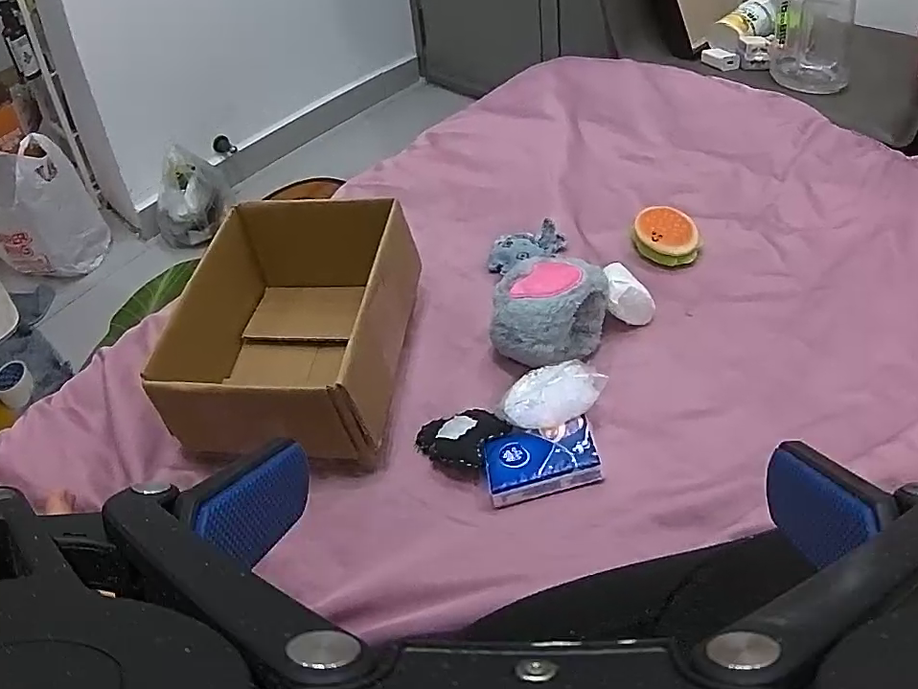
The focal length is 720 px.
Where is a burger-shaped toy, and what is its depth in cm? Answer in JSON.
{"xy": [666, 235], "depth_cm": 62.8}
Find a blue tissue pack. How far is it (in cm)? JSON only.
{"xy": [541, 460], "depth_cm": 45.1}
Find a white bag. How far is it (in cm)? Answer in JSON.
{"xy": [551, 393], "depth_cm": 47.6}
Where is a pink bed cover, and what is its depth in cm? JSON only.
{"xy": [851, 331], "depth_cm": 54.0}
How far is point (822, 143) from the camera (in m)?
0.749
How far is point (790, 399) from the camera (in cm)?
49.2
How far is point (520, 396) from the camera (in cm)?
48.5
